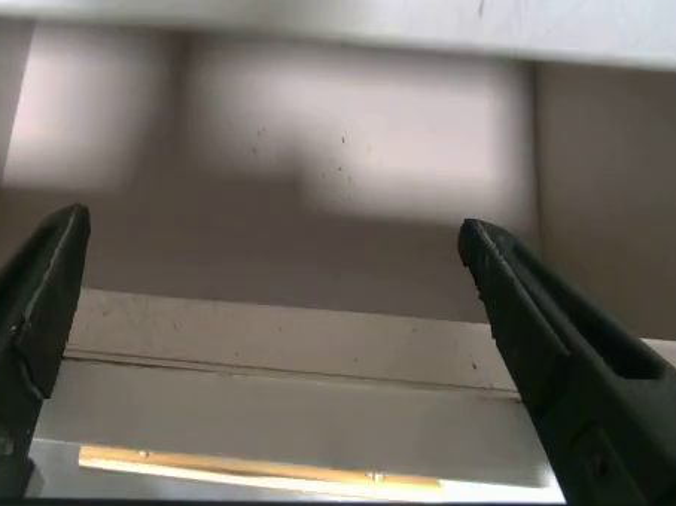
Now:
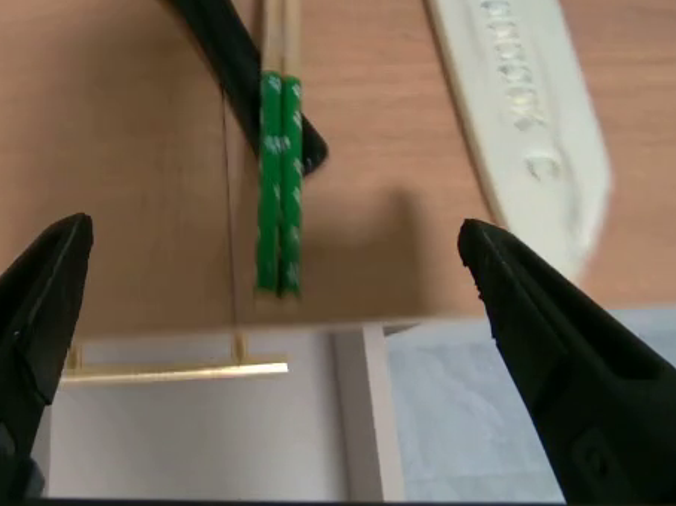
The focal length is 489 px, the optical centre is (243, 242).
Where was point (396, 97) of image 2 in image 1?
out of view
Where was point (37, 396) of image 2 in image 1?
on the gripper
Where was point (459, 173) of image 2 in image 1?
out of view
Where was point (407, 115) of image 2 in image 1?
out of view
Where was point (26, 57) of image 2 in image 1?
out of view
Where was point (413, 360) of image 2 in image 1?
hidden
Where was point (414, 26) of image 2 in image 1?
out of view
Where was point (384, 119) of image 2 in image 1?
out of view
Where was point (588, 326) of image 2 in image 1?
on the gripper
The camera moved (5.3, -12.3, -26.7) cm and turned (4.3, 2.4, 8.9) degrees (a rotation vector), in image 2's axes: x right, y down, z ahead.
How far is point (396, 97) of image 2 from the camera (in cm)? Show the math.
Match in image 1: out of view, so can't triangulate
Depth: about 18.8 cm
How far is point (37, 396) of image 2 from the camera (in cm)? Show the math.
Match in image 1: it moves with the camera, so can't triangulate
Depth: about 9.2 cm
